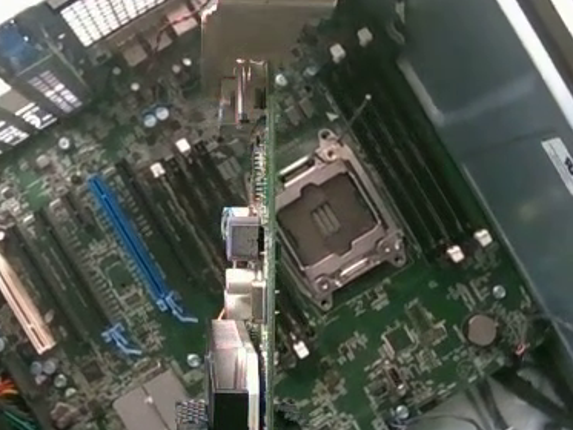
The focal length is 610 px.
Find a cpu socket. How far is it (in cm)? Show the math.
Pixel: (338, 226)
Edge pixels: (295, 163), (361, 273)
Span in pixels = √((361 - 295)² + (273 - 163)²) = 128 px
Physical span ≈ 8.3 cm
Depth = focal length × physical span / span in pixels = 610 × 8.3 / 128 = 39.6 cm
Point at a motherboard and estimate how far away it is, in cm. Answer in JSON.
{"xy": [82, 243], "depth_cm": 39.6}
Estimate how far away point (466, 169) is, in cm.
38.5
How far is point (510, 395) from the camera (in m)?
0.409
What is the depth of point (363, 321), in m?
0.395
